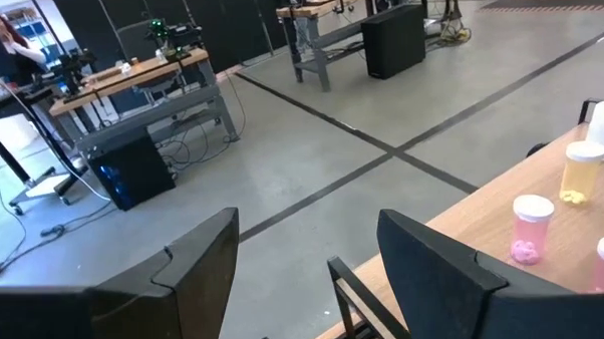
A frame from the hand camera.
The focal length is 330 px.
How much further along its pointing direction must the tool tip go to reach the level of the pink bottle at [534, 209] in centimetres?
Answer: ~13.8 cm
Which way to the pink bottle at [534, 209] from the tool tip, left or right?
Answer: right
